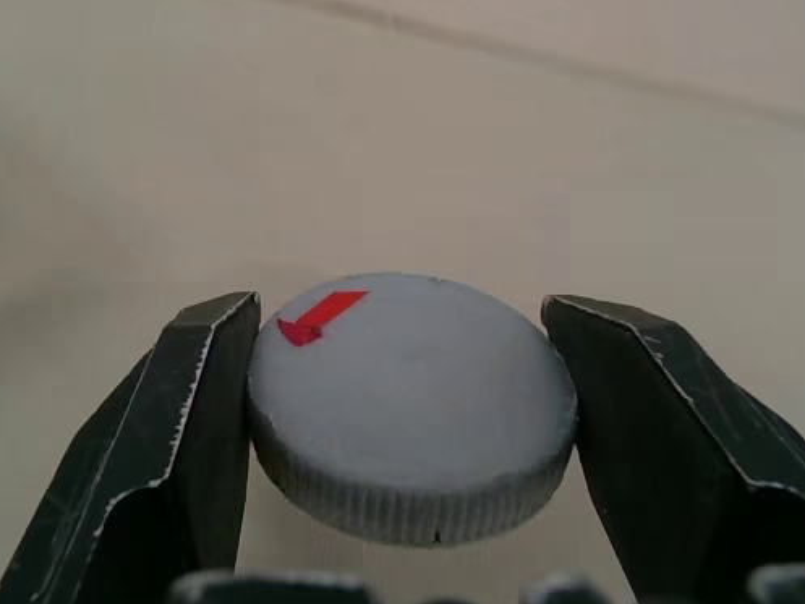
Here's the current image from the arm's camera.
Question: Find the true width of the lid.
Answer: About 4.3 cm

